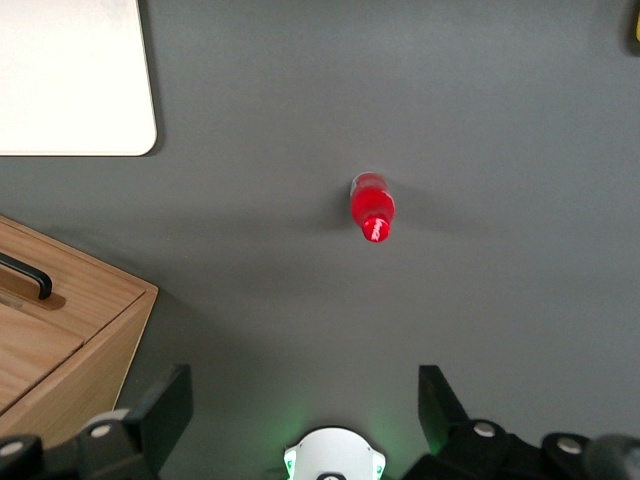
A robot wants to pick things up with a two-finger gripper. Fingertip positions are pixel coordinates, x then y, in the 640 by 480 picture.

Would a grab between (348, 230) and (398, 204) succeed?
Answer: Yes

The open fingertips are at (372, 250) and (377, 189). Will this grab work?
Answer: Yes

